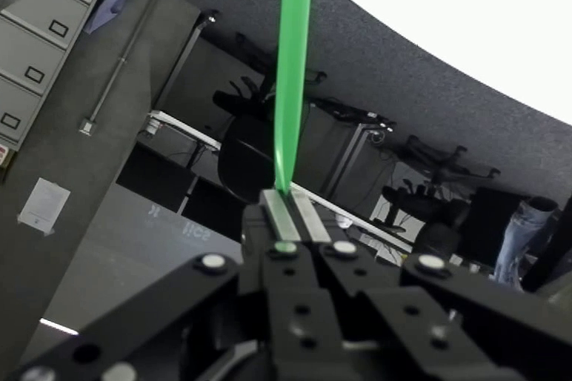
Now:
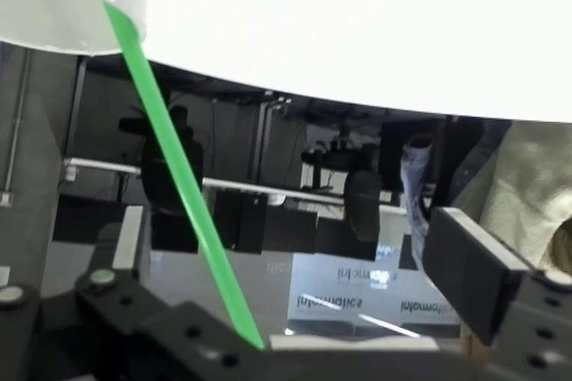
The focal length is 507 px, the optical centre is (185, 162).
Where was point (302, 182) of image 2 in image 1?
[373, 215]
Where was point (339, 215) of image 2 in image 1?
[399, 261]
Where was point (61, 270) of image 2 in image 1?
[114, 213]
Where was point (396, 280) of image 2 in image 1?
hidden
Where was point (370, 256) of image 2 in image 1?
hidden
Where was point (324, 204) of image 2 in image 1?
[387, 245]
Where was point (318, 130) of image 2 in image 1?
[407, 170]
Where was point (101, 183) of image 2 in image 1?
[178, 146]
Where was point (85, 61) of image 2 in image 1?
[202, 25]
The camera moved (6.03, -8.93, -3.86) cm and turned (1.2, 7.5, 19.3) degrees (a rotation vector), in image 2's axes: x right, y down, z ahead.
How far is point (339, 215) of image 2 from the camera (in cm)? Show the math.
In image 1: (399, 261)
Lens distortion: small
With the camera's turn undone = (399, 261) rotated by (-1.2, -7.5, -19.3) degrees = (347, 205)
Disparity in y = 205 - 215 = -10 px
Pixels from centre = 205 - 162 = 43 px
Depth = (focal length * move down - pixels from centre * move ahead) / disparity = (507 * (-8.93) - 43 * (-3.86)) / (-10) = (-4527.51 - (-165.98)) / (-10) = -4361.53 / (-10) = 436.2 cm
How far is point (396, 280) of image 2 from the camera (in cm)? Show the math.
In image 1: hidden, so can't triangulate
Depth by eye: about 499.0 cm
